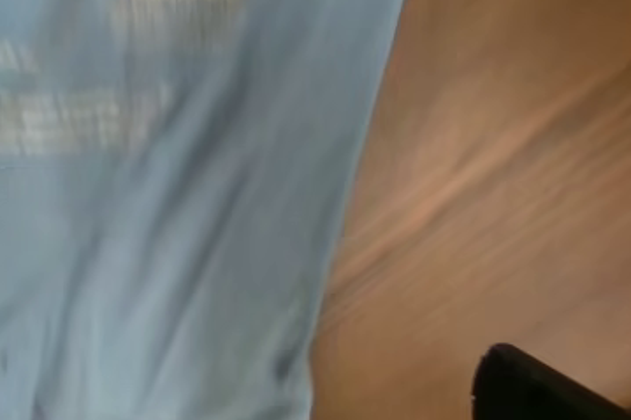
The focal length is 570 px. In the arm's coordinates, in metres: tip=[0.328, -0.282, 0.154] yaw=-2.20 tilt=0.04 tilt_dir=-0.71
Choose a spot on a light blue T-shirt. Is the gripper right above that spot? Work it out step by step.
Light blue T-shirt: at (30, 44)
Spot straight below the gripper: (231, 91)
Gap right in the image ≈ -0.081 m
Gap up in the image ≈ 0.020 m
Image right, in the arm's axes = (cos(yaw), sin(yaw)) = (cos(-2.20), sin(-2.20)) = (-0.589, -0.808)
Image up, in the arm's axes = (-sin(yaw), cos(yaw)) = (0.808, -0.589)
Move = gap right × image right + gap up × image up = -0.081 × (-0.589, -0.808) + 0.020 × (0.808, -0.589) = (0.064, 0.054) m
Goal = tip + move = (0.328, -0.282) + (0.064, 0.054) = (0.392, -0.228) m
Length of the move = √(0.064² + 0.054²) = 0.084 m
Lined up (within 0.02 m)? 0.084 ≥ 0.02, so no
